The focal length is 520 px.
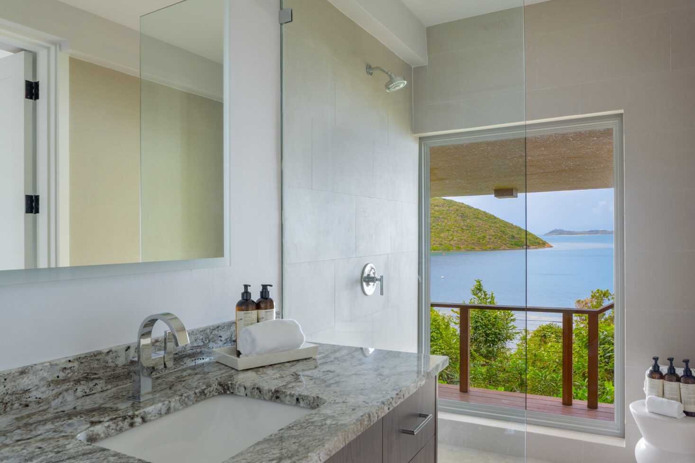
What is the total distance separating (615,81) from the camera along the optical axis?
115 inches

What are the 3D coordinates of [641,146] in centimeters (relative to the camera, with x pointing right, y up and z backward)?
(156, 46, -287)

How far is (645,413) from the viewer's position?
2.57 metres

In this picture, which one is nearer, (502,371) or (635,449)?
(502,371)

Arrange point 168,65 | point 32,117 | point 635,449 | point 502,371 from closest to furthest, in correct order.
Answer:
point 32,117
point 168,65
point 502,371
point 635,449

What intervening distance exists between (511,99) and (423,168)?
1.08ft

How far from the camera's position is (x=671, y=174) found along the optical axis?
111 inches

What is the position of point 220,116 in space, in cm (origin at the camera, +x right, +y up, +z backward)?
(-39, 36, -157)

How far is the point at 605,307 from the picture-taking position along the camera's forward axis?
10.3 ft

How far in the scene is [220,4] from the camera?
5.17 ft

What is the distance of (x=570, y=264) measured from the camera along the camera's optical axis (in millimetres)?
3201

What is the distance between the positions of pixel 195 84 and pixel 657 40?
2.56m

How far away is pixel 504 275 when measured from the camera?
162cm

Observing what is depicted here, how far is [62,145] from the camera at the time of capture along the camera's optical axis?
3.46 feet

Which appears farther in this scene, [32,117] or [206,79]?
[206,79]

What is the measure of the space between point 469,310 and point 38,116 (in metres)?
1.27

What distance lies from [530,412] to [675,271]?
3.67 ft

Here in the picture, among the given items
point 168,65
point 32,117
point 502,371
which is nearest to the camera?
point 32,117

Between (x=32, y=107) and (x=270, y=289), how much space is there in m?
0.98

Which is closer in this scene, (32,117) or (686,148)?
(32,117)

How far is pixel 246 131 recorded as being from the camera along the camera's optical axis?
1.68 meters

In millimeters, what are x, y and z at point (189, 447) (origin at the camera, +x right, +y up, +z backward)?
(-334, -453, -1097)

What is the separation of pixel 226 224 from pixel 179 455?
717 mm
